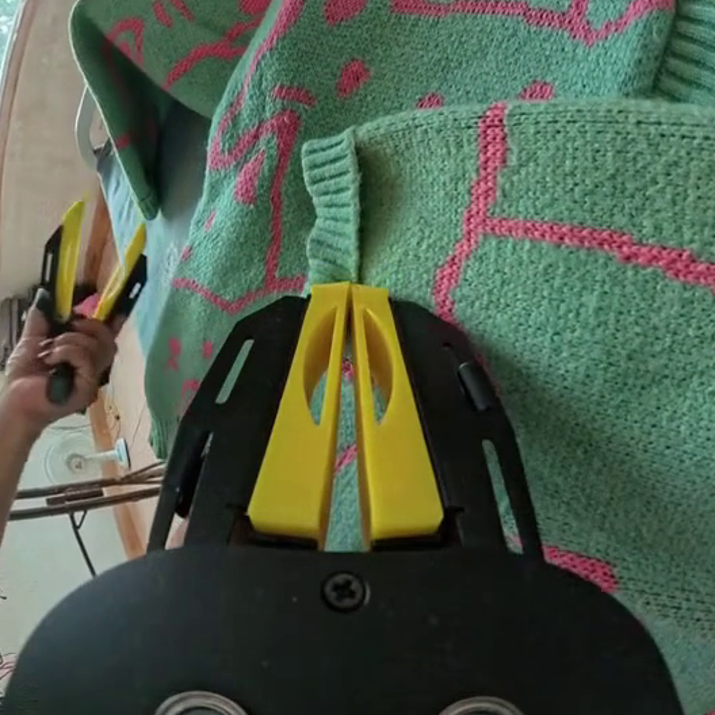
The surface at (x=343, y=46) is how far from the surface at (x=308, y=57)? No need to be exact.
About 0.02 m.

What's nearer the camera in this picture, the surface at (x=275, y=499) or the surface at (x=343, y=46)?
The surface at (x=275, y=499).

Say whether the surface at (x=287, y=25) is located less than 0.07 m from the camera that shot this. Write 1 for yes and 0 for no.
0

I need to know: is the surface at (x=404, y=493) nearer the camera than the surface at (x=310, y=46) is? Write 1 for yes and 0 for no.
1

